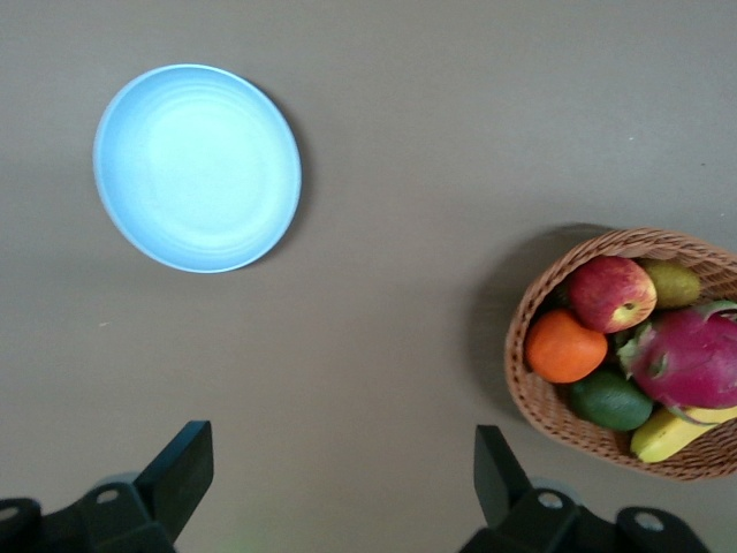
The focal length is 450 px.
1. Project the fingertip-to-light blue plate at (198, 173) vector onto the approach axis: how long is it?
~0.302 m
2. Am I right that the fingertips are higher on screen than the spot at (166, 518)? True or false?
true
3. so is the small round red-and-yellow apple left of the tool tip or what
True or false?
false
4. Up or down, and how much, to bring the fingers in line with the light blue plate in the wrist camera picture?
up: 0.146 m
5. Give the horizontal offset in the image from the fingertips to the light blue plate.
left: 0.167 m
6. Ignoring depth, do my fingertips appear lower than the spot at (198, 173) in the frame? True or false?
true
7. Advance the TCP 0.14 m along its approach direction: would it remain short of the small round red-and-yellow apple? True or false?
true
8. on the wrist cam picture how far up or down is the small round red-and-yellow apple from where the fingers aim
up: 0.028 m
